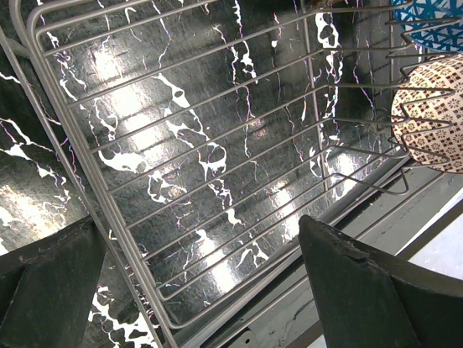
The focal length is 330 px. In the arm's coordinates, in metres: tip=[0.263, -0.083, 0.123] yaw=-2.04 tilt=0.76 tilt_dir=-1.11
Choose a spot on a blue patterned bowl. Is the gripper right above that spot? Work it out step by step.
Blue patterned bowl: at (453, 0)
Going straight down, the gripper lands at: (140, 174)
Offset right in the picture ≈ 0.285 m
Offset up in the picture ≈ 0.137 m
Picture right, in the arm's axes = (cos(yaw), sin(yaw)) = (cos(-2.04), sin(-2.04)) = (-0.452, -0.892)
Picture up, in the arm's axes = (-sin(yaw), cos(yaw)) = (0.892, -0.452)
Move = offset right × picture right + offset up × picture up = 0.285 × (-0.452, -0.892) + 0.137 × (0.892, -0.452) = (-0.007, -0.316) m
Target = tip + move = (0.263, -0.083) + (-0.007, -0.316) = (0.256, -0.399) m
Distance to move = √((-0.007)² + (-0.316)²) = 0.316 m
Lined up (within 0.02 m)? 0.316 ≥ 0.02, so no
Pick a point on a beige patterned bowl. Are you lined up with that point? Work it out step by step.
Beige patterned bowl: at (455, 73)
Going straight down, the gripper lands at: (140, 174)
Offset right in the picture ≈ 0.315 m
Offset up in the picture ≈ 0.076 m
Picture right, in the arm's axes = (cos(yaw), sin(yaw)) = (cos(-2.04), sin(-2.04)) = (-0.452, -0.892)
Picture up, in the arm's axes = (-sin(yaw), cos(yaw)) = (0.892, -0.452)
Move = offset right × picture right + offset up × picture up = 0.315 × (-0.452, -0.892) + 0.076 × (0.892, -0.452) = (-0.075, -0.315) m
Target = tip + move = (0.263, -0.083) + (-0.075, -0.315) = (0.188, -0.398) m
Distance to move = √((-0.075)² + (-0.315)²) = 0.324 m
Lined up (within 0.02 m)? 0.324 ≥ 0.02, so no
